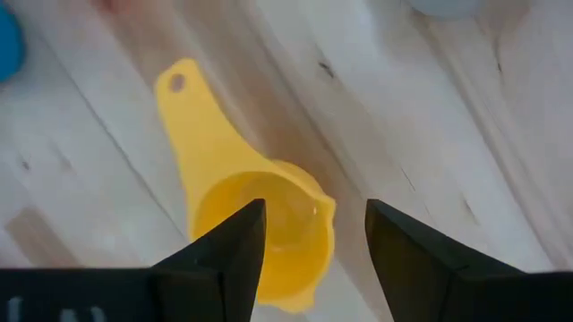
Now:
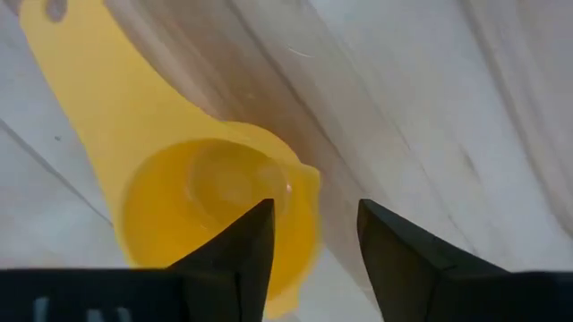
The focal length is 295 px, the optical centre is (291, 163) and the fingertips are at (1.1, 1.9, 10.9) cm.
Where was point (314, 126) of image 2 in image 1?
[338, 167]
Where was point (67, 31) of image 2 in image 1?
[183, 99]
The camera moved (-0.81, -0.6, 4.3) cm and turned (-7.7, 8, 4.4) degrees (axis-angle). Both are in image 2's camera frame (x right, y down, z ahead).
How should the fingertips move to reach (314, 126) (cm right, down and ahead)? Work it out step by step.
In image 1: (338, 167)
Lens distortion: small
Without the rotation = (338, 167) rotated by (7.7, -8, -4.4) degrees = (295, 125)
Shift in x = 295 - 314 = -19 px
Pixels from centre = 295 - 291 = 4 px
Depth = (focal length · move right - pixels from centre · move ahead) / shift = (295 · (-0.81) - 4 · 4.3) / (-19) = (-238.95 - 17.2) / (-19) = -256.15 / (-19) = 13.5 cm
Right of the camera = (x - centre x) · depth / focal length = (314 - 291) · 13.5 / 295 = 1.1 cm
Down from the camera = (y - centre y) · depth / focal length = (126 - 163) · 13.5 / 295 = -1.7 cm
From the fingertips = (right, down, depth) - fingertips = (1.1, -1.7, 13.5) - (1.1, 1.9, 10.9) = (0.0, -3.6, 2.6) cm
If I closed now, would that point be between the fingertips? no
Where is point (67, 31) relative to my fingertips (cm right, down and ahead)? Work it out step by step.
In image 1: (183, 99)
Lens distortion: small
Without the rotation = (183, 99) rotated by (7.7, -8, -4.4) degrees = (121, 61)
Shift in x = 121 - 67 = 54 px
Pixels from centre = 121 - 291 = -170 px
Depth = (focal length · move right - pixels from centre · move ahead) / shift = (295 · (-0.81) - (-170) · 4.3) / 54 = (-238.95 - (-731)) / 54 = 492.05 / 54 = 9.1 cm
Right of the camera = (x - centre x) · depth / focal length = (67 - 291) · 9.1 / 295 = -6.9 cm
Down from the camera = (y - centre y) · depth / focal length = (31 - 163) · 9.1 / 295 = -4.1 cm
From the fingertips = (right, down, depth) - fingertips = (-6.9, -4.1, 9.1) - (1.1, 1.9, 10.9) = (-8.0, -6.0, -1.8) cm
If I closed now, would that point be between the fingertips? no
